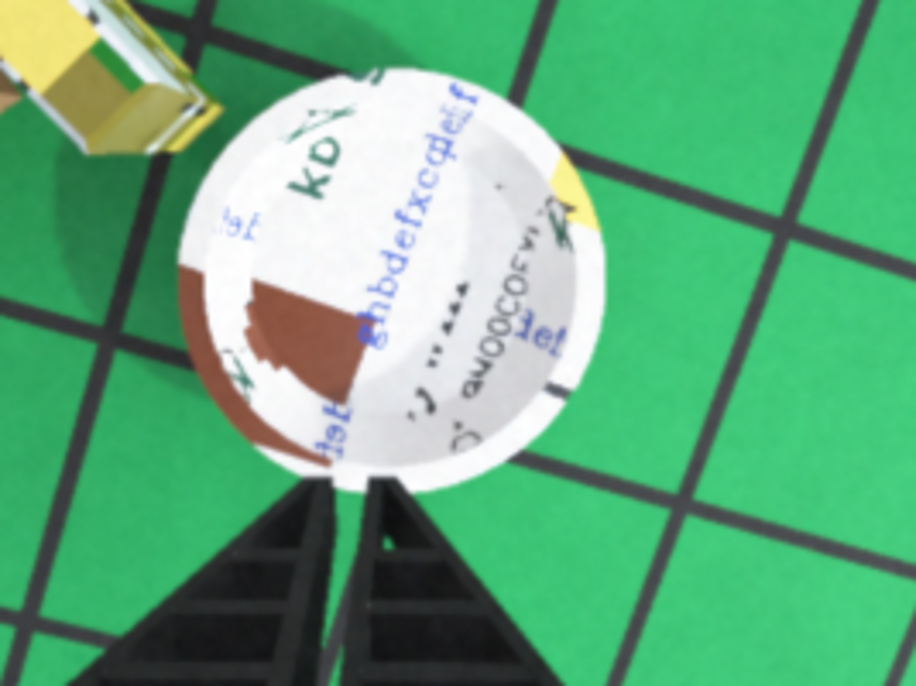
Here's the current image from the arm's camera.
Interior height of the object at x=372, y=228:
0.4 inches
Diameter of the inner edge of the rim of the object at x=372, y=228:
2.1 inches
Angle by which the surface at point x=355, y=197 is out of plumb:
90°
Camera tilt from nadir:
15°
